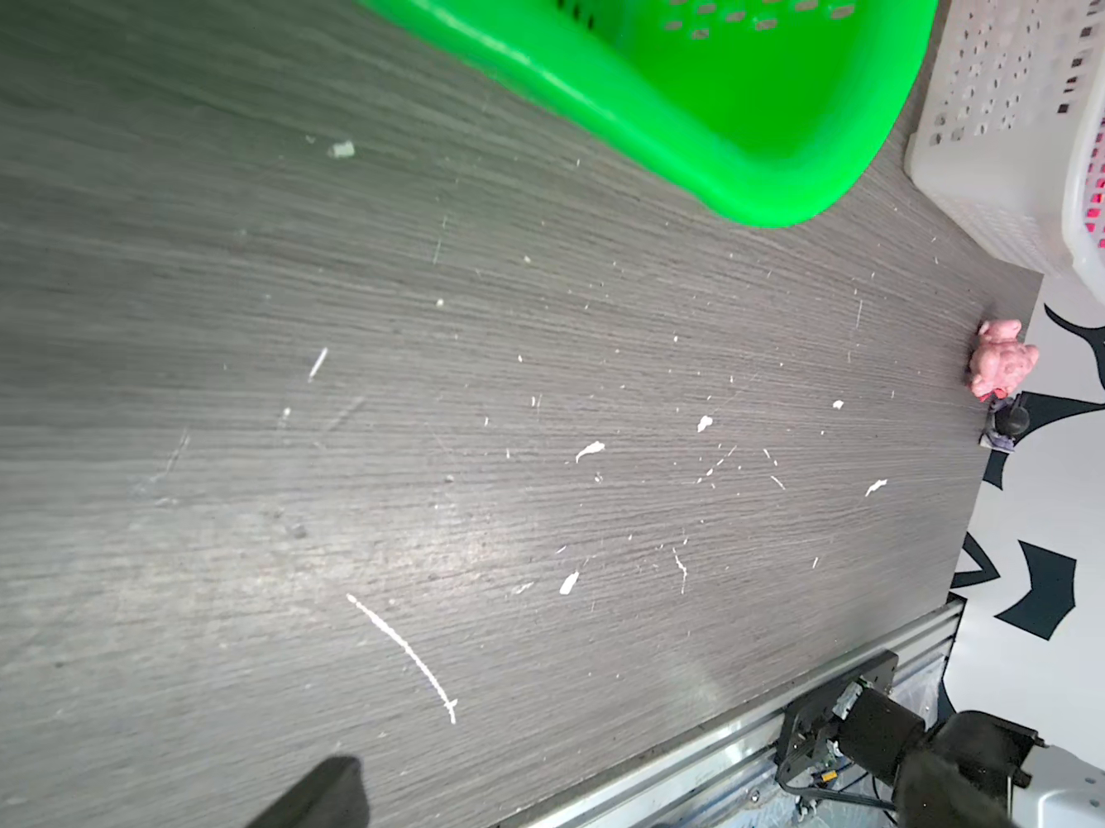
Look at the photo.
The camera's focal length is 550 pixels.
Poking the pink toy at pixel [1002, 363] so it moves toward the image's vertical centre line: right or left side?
right
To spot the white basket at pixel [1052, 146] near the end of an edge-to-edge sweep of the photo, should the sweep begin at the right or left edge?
left
